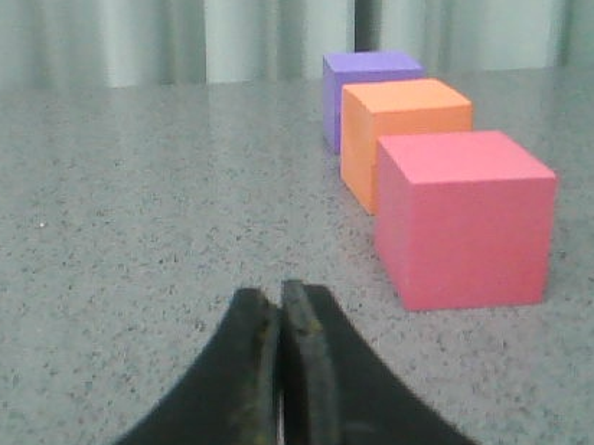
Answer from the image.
Q1. Please tell me the depth of point (x=427, y=100) as seen from the camera. (in inches)
A1. 15.3 in

Q2. Which lies at a shorter distance from the camera: point (x=296, y=295) or point (x=418, y=140)?
A2. Point (x=296, y=295)

Q3. Tell me how far into the scene the pinkish-red cube seen at (x=464, y=218) sits, measured from the camera. (in inches)
A3. 11.4 in

Q4. How much distance separates the camera from point (x=88, y=284) in inches?
A4. 13.0 in

